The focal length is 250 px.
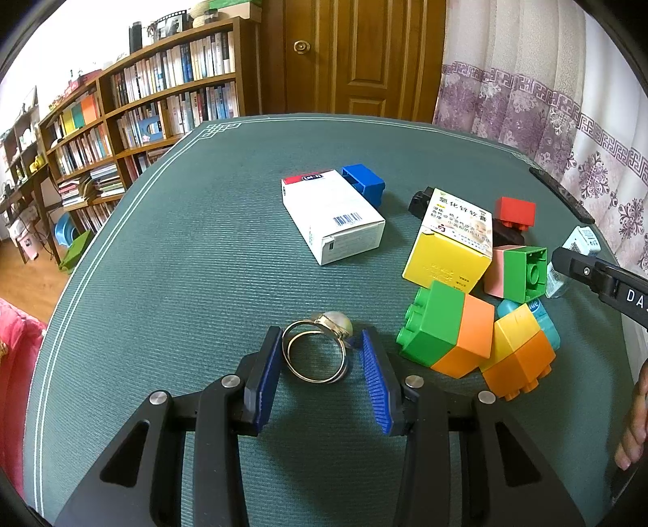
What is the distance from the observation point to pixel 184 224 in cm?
19.3

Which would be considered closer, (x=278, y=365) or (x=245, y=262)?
(x=278, y=365)

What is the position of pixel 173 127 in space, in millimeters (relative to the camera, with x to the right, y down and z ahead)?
(-714, -698, 906)

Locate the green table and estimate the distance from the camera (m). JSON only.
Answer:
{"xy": [202, 264], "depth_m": 0.163}

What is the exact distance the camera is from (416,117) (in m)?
1.02

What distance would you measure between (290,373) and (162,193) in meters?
0.24

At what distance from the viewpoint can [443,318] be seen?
10.2cm

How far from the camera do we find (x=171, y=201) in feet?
0.72

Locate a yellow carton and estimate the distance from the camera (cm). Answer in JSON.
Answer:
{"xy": [450, 247], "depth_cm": 12.1}

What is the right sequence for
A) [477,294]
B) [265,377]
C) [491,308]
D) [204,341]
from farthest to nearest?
[477,294]
[204,341]
[491,308]
[265,377]

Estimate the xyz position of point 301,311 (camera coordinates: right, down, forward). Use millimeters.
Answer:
(-10, 23, 140)

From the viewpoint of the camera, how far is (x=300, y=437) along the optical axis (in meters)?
0.10

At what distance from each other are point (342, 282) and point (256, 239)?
72mm

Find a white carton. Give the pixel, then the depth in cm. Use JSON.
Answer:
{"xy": [332, 214], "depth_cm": 15.5}

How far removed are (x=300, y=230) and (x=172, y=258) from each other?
10.2cm

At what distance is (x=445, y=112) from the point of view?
71.8 cm

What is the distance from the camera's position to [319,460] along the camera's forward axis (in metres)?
0.09

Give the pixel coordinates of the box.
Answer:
(583, 239)

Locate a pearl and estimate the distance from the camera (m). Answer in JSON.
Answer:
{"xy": [316, 352], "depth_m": 0.123}

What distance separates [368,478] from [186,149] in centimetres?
43.6

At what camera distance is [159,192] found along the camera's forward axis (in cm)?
23.4

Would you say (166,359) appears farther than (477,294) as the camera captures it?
No
